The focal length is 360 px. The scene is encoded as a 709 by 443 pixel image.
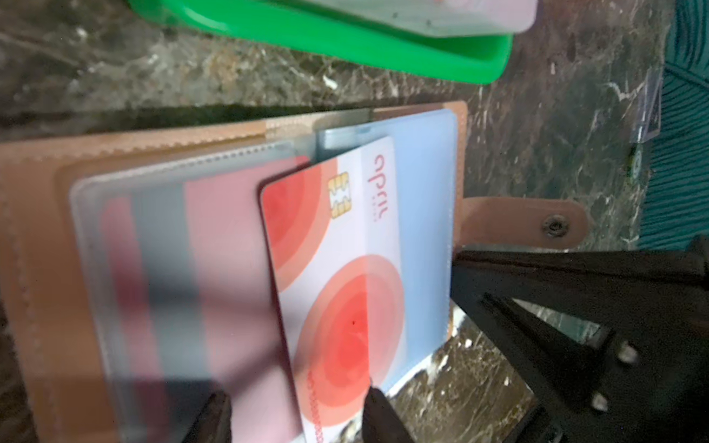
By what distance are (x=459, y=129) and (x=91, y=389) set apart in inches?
5.83

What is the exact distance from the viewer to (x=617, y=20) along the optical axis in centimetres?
30.2

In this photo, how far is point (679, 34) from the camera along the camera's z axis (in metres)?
0.49

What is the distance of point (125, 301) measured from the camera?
70 mm

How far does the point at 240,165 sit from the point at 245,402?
61 millimetres

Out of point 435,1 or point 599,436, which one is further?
point 599,436

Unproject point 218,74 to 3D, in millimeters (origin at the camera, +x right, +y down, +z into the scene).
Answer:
(-34, -34, 84)

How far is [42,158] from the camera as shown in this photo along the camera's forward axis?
5.7 cm

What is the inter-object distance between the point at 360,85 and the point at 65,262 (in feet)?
0.31

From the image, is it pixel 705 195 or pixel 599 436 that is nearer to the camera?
pixel 599 436

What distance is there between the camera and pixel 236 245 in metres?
0.09

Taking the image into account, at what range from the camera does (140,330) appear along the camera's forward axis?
74 mm

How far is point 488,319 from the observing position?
164mm

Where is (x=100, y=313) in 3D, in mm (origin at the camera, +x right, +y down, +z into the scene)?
(-52, 18, 68)

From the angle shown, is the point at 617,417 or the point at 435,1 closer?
the point at 435,1

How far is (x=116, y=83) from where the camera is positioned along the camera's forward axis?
0.222 feet

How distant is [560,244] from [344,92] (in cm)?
11.7
